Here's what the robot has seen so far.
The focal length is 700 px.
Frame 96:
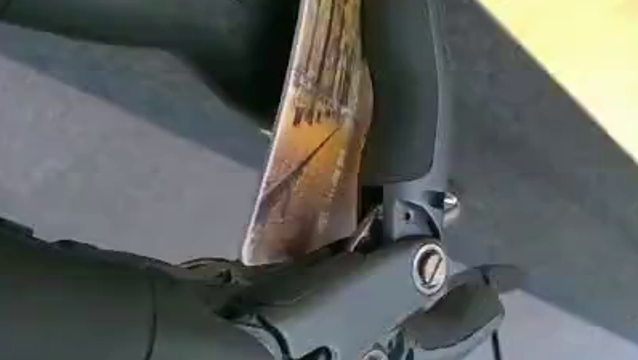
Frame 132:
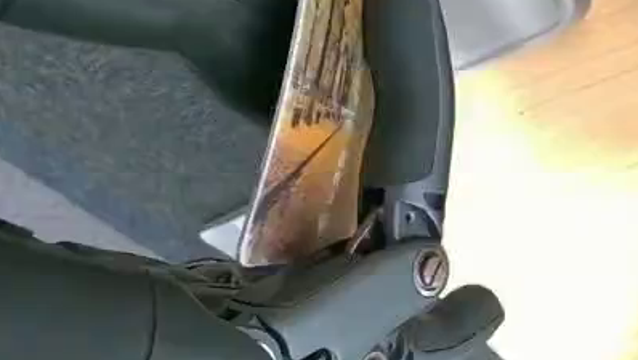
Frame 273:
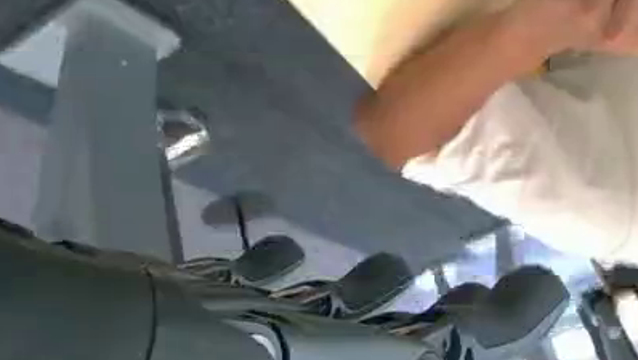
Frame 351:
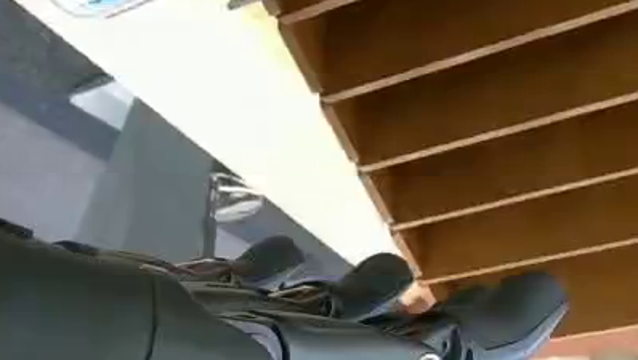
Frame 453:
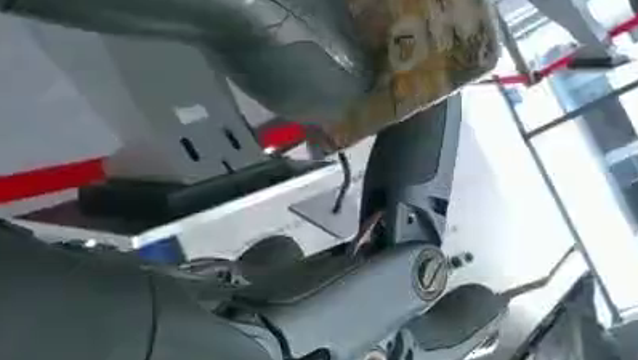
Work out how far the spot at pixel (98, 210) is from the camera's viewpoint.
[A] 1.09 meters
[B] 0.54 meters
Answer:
A
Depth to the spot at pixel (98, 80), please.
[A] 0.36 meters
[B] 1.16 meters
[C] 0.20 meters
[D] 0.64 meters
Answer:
B
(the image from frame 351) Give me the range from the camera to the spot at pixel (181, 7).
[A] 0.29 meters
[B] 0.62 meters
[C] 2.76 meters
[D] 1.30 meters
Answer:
A
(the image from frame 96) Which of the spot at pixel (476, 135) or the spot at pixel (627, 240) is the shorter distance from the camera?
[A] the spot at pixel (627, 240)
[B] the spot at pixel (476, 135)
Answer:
B
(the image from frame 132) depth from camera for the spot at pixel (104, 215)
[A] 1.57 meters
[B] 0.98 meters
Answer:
A
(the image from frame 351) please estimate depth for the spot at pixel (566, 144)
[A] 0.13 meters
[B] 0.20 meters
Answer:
B
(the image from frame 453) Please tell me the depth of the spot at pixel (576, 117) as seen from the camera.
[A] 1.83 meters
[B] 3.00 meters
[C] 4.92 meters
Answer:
C
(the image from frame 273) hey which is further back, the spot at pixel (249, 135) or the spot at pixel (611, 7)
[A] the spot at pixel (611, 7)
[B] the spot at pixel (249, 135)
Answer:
B
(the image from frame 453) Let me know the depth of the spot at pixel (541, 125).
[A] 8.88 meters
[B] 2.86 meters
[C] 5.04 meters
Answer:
C
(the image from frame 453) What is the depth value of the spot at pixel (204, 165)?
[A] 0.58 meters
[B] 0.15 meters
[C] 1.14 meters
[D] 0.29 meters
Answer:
C
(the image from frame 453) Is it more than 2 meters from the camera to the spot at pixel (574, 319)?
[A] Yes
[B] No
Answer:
A
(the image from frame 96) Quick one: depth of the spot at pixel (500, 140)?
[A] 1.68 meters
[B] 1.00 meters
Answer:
A
